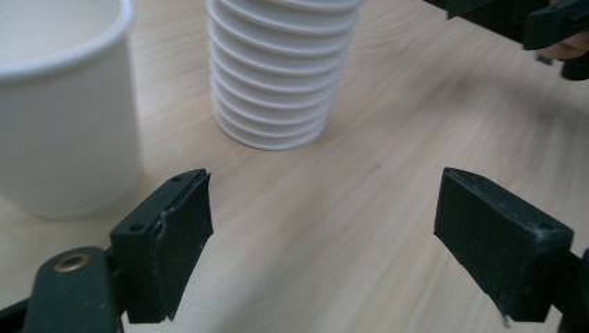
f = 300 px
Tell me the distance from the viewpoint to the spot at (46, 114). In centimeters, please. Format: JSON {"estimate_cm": 9.9}
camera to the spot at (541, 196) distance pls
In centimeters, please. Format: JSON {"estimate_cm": 23.1}
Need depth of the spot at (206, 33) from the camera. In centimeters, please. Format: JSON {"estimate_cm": 29.8}
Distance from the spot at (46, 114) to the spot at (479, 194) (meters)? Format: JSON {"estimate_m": 0.129}
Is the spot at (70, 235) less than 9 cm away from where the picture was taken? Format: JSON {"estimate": false}
